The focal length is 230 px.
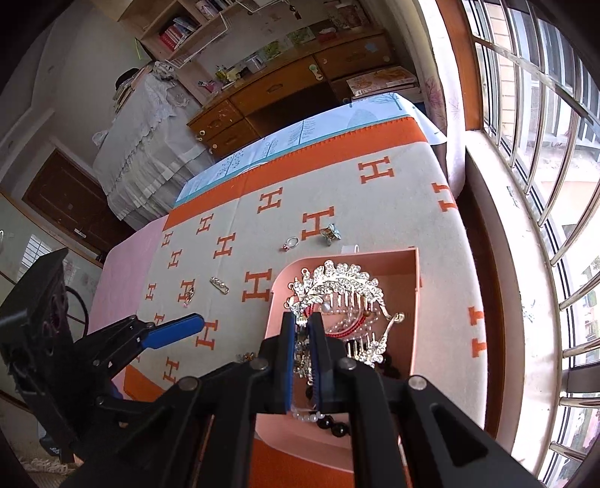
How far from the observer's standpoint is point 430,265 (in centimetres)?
19.6

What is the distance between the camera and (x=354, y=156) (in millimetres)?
317

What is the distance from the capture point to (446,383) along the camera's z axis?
14.2 centimetres

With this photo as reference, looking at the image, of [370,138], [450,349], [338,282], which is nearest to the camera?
[338,282]

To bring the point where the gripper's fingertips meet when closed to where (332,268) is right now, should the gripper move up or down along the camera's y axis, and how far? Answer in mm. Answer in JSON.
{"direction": "up", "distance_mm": 31}

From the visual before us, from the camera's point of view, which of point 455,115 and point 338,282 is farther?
point 455,115

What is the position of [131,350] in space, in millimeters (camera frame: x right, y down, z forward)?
(-136, 74, 137)

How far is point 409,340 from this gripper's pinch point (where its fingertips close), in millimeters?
107

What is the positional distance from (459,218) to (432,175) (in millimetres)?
69

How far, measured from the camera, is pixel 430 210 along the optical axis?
0.719ft

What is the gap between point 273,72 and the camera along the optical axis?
80.4cm

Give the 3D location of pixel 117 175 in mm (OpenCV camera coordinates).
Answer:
(-1645, -746, 1467)

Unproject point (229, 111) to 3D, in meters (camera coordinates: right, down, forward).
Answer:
(-0.388, -0.796, 1.015)

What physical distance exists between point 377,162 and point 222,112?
1.13 meters

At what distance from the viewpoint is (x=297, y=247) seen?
0.29 m

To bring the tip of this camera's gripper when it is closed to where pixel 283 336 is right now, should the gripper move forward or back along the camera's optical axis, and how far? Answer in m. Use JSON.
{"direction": "back", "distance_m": 0.034}

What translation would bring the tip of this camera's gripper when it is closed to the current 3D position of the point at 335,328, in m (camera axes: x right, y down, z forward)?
(0.031, 0.029, 0.078)

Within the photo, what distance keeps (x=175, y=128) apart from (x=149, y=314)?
1266 millimetres

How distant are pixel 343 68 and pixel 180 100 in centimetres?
106.0

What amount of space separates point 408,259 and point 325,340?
0.12 meters

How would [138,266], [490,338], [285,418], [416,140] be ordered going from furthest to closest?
1. [138,266]
2. [490,338]
3. [416,140]
4. [285,418]

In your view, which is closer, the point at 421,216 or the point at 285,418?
the point at 285,418

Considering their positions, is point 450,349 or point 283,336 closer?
point 283,336

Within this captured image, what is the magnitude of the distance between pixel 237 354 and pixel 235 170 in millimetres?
410

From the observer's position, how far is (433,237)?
0.674ft

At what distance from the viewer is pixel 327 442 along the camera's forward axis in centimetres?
16.1

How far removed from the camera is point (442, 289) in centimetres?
18.1
